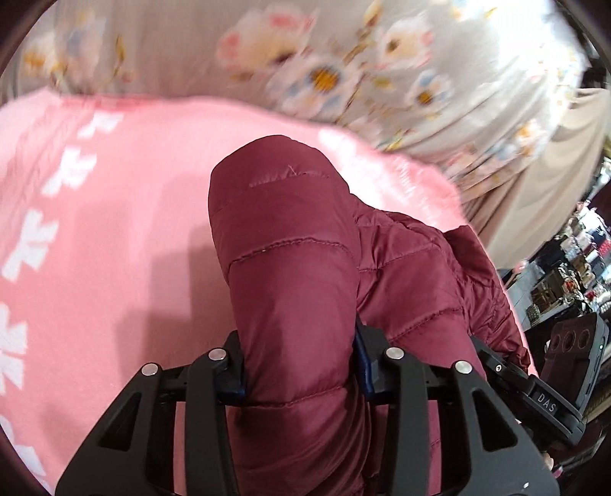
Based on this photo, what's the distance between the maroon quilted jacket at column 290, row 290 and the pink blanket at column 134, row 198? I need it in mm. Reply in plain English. Approximately 302mm.
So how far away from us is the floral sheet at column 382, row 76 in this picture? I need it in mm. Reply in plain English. Close to 450mm.
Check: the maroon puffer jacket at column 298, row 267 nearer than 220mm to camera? Yes.
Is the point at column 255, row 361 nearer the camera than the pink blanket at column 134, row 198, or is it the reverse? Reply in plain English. It looks like the point at column 255, row 361 is nearer.
